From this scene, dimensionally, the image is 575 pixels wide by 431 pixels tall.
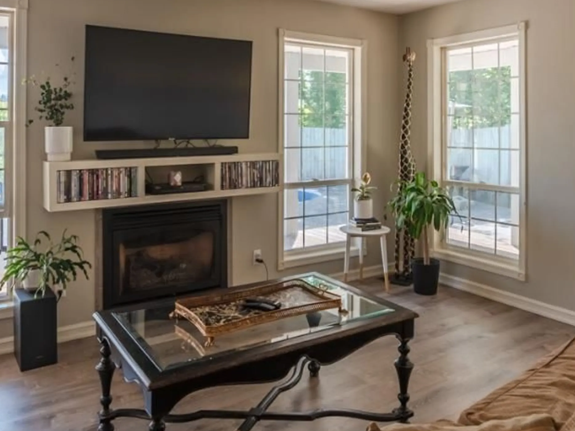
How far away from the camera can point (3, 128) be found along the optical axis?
3.72m

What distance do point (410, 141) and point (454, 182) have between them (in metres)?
0.62

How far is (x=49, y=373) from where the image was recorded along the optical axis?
134 inches

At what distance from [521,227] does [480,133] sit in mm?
968

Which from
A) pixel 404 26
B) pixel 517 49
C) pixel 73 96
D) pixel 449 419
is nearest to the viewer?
pixel 449 419

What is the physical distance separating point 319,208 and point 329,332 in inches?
117

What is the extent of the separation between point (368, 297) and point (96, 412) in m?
1.55

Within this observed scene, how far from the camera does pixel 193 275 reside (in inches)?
176

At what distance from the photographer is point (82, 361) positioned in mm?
3579

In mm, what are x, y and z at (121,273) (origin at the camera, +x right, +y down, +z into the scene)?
(-1225, 430, 4108)

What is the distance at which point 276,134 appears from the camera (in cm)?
490

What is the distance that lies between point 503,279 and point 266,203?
7.11 ft

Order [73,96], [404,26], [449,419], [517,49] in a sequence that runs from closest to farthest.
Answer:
1. [449,419]
2. [73,96]
3. [517,49]
4. [404,26]

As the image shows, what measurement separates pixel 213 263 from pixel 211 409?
1.76m

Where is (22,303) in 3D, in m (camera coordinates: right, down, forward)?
(-1.64, 0.54, 3.44)

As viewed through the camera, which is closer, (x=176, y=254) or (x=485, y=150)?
(x=176, y=254)

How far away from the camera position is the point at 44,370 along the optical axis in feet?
11.3

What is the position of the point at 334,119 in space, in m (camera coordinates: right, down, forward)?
(0.45, -0.92, 5.38)

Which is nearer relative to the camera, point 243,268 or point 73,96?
point 73,96

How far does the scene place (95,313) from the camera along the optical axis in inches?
109

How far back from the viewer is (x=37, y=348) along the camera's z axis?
3.48 m

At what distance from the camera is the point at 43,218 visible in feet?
12.6

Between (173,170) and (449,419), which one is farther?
(173,170)
